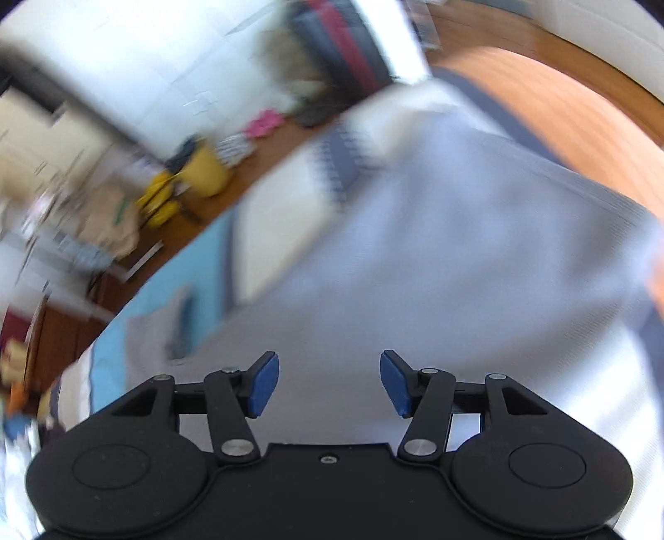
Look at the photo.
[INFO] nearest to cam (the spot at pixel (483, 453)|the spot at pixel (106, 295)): The spot at pixel (483, 453)
